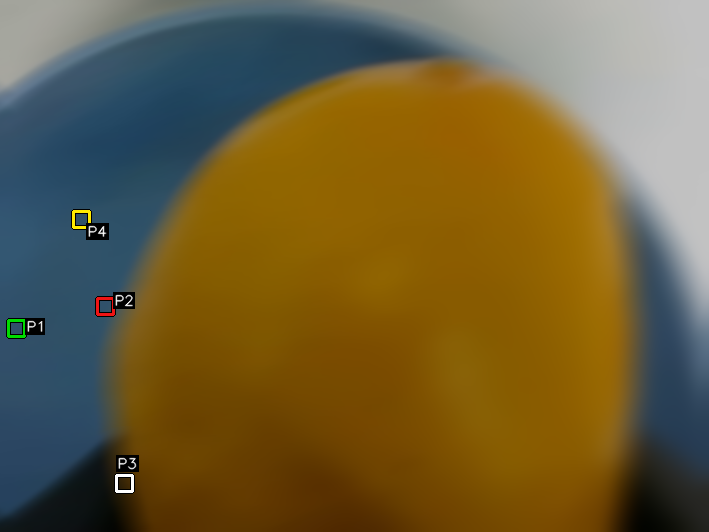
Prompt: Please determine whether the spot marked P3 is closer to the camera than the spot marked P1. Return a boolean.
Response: true

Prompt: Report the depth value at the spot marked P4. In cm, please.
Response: Looks like 21.3 cm.

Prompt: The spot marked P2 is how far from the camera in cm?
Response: Maybe 22.5 cm.

